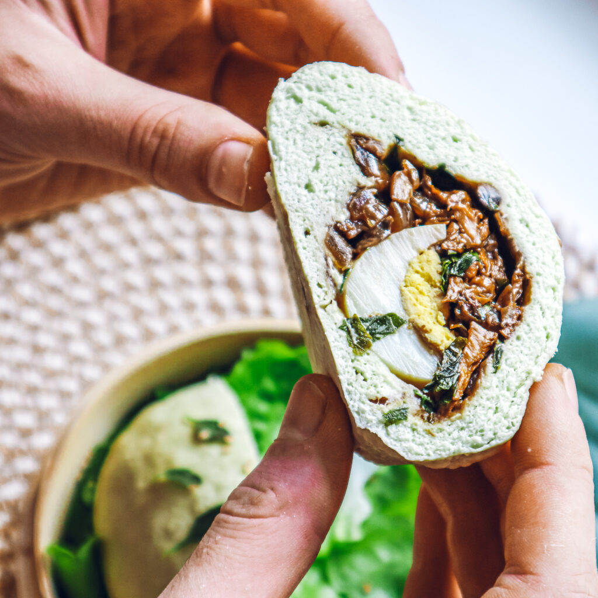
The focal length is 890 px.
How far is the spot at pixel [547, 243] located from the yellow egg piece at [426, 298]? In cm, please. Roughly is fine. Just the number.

4

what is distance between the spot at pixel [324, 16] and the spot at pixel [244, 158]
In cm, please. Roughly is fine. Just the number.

9

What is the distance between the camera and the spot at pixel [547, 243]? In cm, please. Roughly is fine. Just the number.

24

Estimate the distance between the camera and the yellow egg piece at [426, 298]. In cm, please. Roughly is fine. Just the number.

23

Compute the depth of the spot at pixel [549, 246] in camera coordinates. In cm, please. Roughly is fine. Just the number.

24

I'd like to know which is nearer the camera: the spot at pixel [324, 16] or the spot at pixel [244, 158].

spot at pixel [244, 158]

